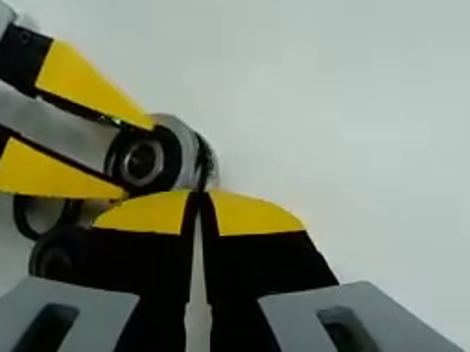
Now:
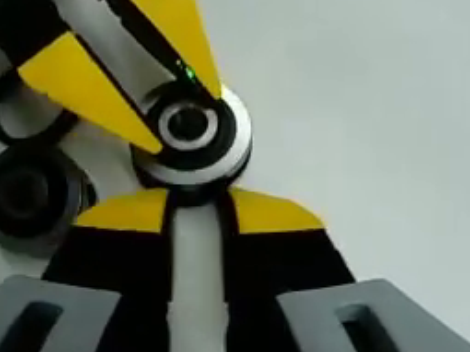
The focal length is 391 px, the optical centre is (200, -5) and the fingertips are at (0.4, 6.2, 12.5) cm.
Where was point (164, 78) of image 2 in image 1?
[113, 132]
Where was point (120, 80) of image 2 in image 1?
[71, 153]
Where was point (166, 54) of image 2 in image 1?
[94, 115]
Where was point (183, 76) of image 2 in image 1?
[118, 125]
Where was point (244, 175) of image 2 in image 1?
[215, 175]
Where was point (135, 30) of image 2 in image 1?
[67, 108]
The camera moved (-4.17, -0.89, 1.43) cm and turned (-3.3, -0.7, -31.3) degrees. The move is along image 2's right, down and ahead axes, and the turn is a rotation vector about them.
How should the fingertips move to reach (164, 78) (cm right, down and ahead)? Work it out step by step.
In image 1: (113, 132)
Lens distortion: too large to triangulate
Estimated depth ~ 16.1 cm
Right of the camera = (x - centre x) * depth / focal length = (164 - 200) * 16.1 / 391 = -1.5 cm
Down from the camera = (y - centre y) * depth / focal length = (78 - (-5)) * 16.1 / 391 = 3.4 cm
From the fingertips = (right, down, depth) - fingertips = (-1.5, 3.4, 16.1) - (0.4, 6.2, 12.5) = (-1.9, -2.8, 3.6) cm
Between the fingers? no
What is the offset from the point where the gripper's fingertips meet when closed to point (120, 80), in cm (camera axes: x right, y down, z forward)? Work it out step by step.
In image 1: (71, 153)
Lens distortion: too large to triangulate
Estimated depth ~ 16.2 cm
Right of the camera = (x - centre x) * depth / focal length = (120 - 200) * 16.2 / 391 = -3.3 cm
Down from the camera = (y - centre y) * depth / focal length = (80 - (-5)) * 16.2 / 391 = 3.5 cm
From the fingertips = (right, down, depth) - fingertips = (-3.3, 3.5, 16.2) - (0.4, 6.2, 12.5) = (-3.7, -2.7, 3.7) cm
Between the fingers? no
